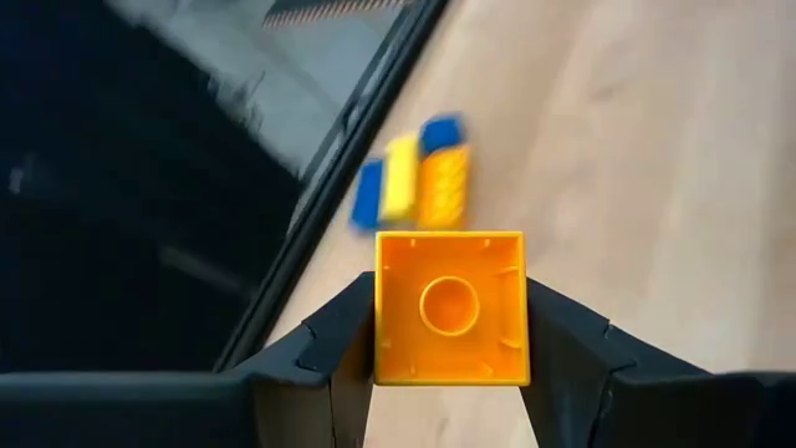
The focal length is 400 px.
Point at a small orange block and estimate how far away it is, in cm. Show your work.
Location: (452, 305)
Edges: (452, 232), (452, 383)
Apparent size = 383 − 232 = 151 px
True size ≈ 3.1 cm
Distance from the camera = focal length × true size ÷ apparent size = 400 × 3.1 ÷ 151 = 8.2 cm
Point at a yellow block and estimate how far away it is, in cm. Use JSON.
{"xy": [399, 187], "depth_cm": 29.9}
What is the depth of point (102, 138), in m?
1.09
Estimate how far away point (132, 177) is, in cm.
115.3
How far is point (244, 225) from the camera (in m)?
1.47
